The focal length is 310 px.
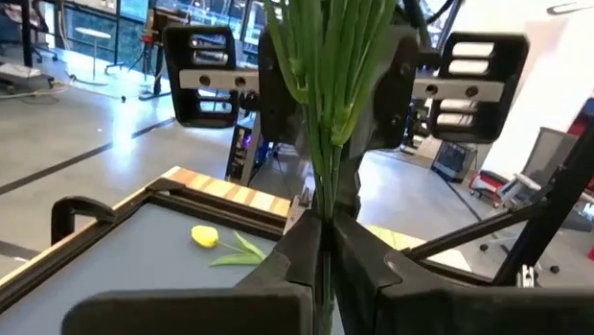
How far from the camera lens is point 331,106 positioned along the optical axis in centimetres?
9.7

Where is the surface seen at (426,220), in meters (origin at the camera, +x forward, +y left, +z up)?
(3.092, -1.298, -0.528)

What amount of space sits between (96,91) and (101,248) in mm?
4091

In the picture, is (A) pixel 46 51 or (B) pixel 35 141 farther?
(A) pixel 46 51

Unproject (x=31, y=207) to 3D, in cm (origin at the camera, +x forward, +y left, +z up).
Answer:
(169.0, 147.2, -22.3)

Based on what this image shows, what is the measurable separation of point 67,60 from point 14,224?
3671 millimetres

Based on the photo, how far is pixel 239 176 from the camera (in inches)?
104.11

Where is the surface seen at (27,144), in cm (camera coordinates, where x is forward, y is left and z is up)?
(229.1, 201.8, 17.2)

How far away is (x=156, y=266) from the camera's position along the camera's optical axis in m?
0.47

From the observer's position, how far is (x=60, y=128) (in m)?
2.67

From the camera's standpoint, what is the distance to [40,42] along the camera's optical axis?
4074mm

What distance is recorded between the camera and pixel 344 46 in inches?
3.58

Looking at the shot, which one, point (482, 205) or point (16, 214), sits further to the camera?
point (482, 205)

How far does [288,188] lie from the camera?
8.510 ft

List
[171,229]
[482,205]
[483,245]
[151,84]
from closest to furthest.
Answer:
1. [171,229]
2. [483,245]
3. [482,205]
4. [151,84]

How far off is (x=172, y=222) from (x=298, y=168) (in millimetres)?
2463

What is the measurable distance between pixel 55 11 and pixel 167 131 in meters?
2.53

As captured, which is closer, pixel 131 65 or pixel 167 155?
pixel 167 155

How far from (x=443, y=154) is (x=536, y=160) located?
2.08 meters

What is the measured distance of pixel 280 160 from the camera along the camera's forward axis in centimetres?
307.8

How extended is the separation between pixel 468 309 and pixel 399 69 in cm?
14.9

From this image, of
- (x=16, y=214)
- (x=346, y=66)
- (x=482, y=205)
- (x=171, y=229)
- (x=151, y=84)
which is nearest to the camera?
(x=346, y=66)

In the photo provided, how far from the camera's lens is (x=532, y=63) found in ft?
13.06
